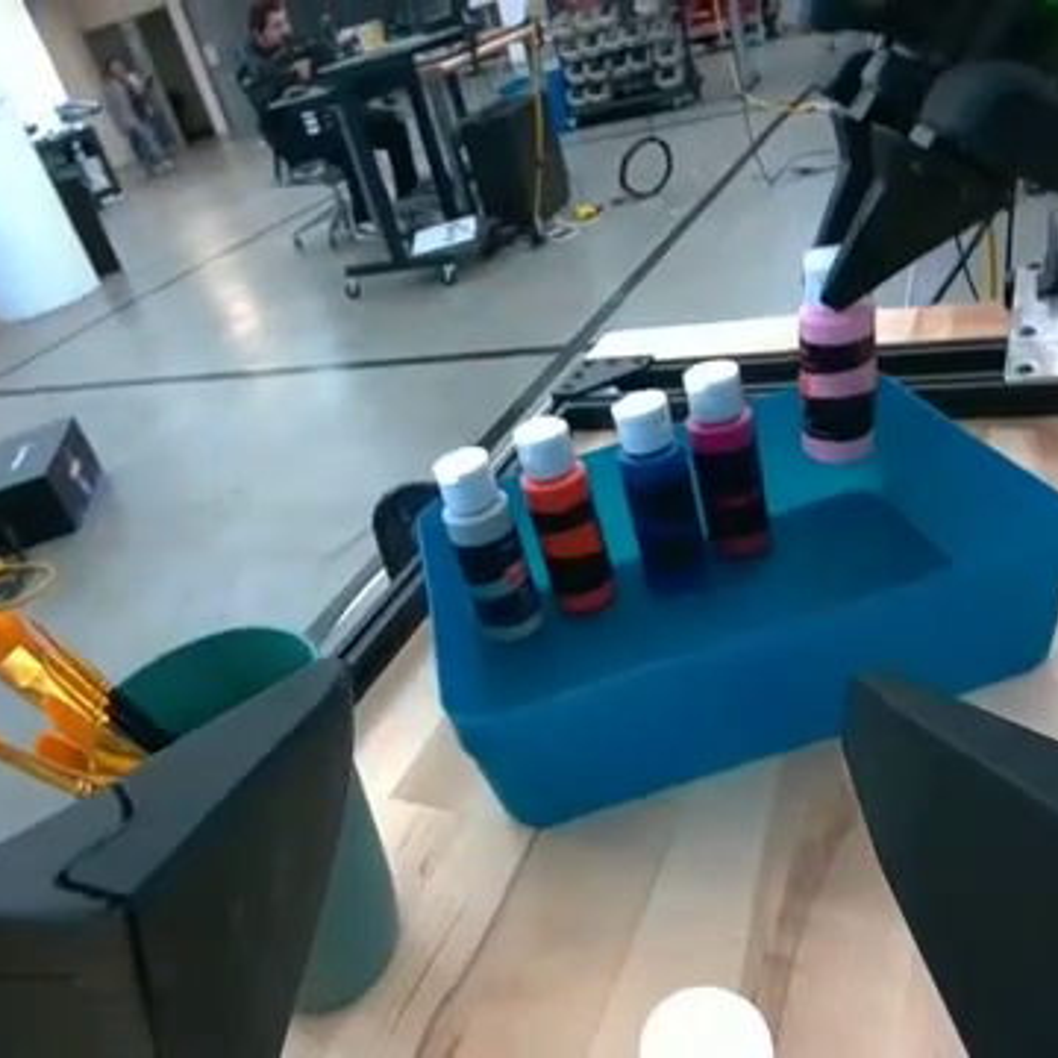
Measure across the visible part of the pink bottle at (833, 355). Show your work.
Actual size ≈ 3.2 cm
Endpoints: (800, 355), (874, 355)
Size in pixels = 874 - 800 = 74 px
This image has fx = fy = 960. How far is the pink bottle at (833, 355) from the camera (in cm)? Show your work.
Distance from the camera = focal length · actual size / size in pixels = 960 · 3.2 / 74 = 41.5 cm
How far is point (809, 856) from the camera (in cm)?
33.9
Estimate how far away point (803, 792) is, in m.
0.363
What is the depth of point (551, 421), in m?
0.464
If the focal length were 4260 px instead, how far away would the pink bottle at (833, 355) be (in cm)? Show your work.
Distance from the camera = focal length · actual size / size in pixels = 4260 · 3.2 / 74 = 184.2 cm
